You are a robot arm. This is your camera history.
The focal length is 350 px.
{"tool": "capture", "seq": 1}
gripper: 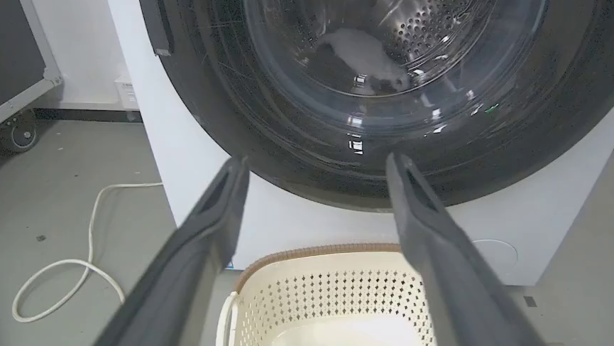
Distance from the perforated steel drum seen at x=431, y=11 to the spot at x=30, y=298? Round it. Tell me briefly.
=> Approximately 82 centimeters.
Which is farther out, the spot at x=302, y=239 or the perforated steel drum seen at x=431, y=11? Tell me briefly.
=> The spot at x=302, y=239 lies farther out.
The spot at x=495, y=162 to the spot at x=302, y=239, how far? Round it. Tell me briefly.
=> It's about 31 centimeters.
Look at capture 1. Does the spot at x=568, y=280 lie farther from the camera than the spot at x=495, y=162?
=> Yes
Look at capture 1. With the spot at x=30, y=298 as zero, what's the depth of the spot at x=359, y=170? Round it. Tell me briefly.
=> -23 centimeters, approximately.
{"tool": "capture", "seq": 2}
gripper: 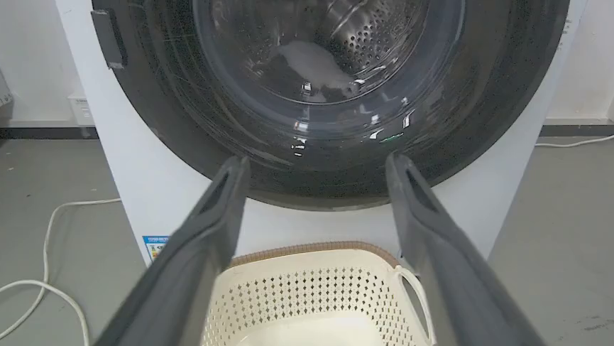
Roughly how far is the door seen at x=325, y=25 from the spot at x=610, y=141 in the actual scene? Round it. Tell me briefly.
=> approx 114 centimeters
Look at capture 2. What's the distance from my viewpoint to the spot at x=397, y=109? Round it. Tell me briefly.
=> It's 45 centimeters away.
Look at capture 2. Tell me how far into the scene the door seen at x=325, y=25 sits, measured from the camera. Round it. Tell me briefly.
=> That's 43 centimeters.
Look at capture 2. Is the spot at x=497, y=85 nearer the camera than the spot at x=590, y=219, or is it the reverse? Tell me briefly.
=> That would be the spot at x=497, y=85.
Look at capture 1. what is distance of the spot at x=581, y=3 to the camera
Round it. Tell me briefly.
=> Its depth is about 28 centimeters.
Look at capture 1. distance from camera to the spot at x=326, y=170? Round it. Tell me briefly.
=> Roughly 43 centimeters from the viewpoint.
